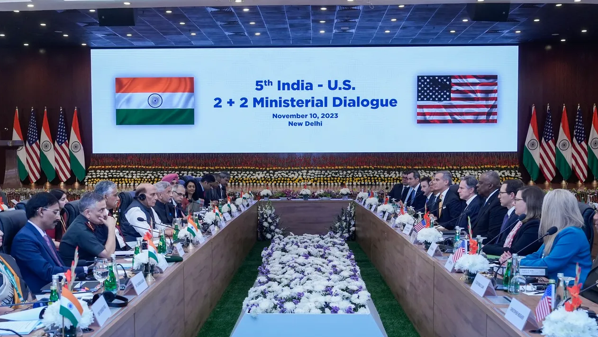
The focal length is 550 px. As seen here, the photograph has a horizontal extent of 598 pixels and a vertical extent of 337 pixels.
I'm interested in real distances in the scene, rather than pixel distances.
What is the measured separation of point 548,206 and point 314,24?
23.6 ft

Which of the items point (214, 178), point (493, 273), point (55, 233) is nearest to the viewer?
point (493, 273)

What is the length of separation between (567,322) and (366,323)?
4.02 feet

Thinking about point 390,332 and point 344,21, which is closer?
point 390,332

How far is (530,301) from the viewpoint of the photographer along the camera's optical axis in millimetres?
2485

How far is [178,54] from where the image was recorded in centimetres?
1166

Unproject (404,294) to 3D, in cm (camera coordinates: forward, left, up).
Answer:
(461, -89, -106)

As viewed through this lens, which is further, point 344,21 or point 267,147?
point 267,147

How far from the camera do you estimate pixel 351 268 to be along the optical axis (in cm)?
429

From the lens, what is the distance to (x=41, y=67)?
477 inches

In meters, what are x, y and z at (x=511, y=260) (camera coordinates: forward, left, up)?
(2.62, -1.02, -0.44)

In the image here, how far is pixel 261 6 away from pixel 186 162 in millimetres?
4576

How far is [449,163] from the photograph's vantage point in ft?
38.4

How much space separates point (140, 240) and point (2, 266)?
744mm

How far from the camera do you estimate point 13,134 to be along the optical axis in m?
11.9

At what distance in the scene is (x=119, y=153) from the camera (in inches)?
469

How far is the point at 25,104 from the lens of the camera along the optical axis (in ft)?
39.9

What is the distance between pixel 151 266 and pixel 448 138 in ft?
31.3

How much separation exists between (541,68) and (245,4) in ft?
23.7

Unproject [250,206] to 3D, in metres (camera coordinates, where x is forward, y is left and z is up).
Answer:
(8.11, 0.72, -0.56)

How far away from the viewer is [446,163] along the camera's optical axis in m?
11.7

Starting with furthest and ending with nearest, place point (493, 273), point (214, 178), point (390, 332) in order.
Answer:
point (214, 178) → point (390, 332) → point (493, 273)

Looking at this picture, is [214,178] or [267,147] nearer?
[214,178]
